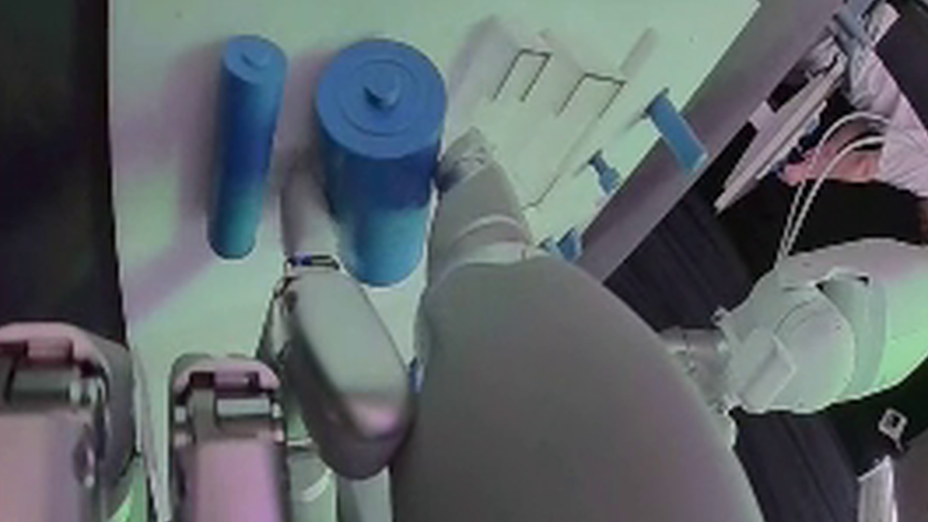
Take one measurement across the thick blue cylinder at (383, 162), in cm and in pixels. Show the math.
Physical span ≈ 2.9 cm
Opposite edges: (320, 162), (435, 162)
Span in pixels = 435 - 320 = 115 px
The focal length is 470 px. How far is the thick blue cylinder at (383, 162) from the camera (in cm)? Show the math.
Depth = focal length × physical span / span in pixels = 470 × 2.9 / 115 = 11.9 cm
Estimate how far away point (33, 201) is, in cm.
9.0
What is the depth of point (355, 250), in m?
0.134
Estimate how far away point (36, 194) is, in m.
0.090
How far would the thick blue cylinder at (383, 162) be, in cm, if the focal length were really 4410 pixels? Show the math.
Depth = focal length × physical span / span in pixels = 4410 × 2.9 / 115 = 111.2 cm
